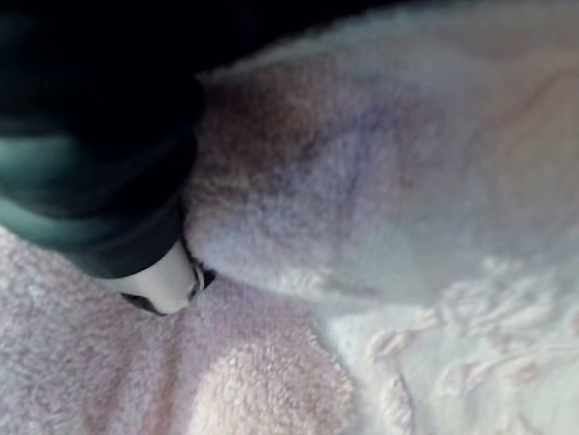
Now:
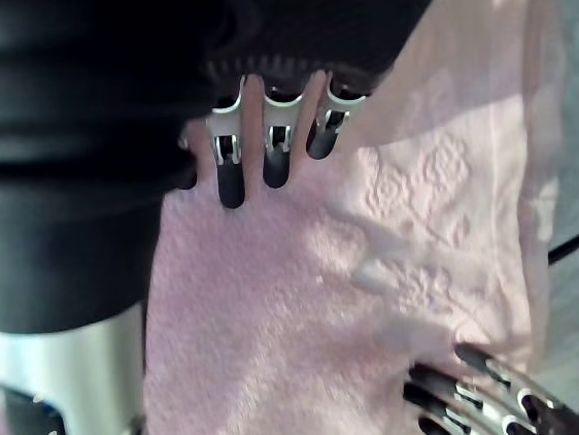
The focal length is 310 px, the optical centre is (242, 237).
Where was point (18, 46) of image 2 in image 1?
on the gripper
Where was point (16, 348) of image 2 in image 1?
moved
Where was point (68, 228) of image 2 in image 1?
on the gripper
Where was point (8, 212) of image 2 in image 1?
moved
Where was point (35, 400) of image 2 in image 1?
moved
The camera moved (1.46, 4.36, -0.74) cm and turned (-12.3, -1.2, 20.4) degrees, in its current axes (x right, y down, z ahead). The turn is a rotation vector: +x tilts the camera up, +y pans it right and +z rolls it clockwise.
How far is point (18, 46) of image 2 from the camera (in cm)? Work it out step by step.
Same point in image 1: it moves with the camera, so can't triangulate
Depth ≈ 3.7 cm
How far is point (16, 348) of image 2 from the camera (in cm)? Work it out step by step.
Same point in image 1: it moved, so can't triangulate
Depth ≈ 5.8 cm
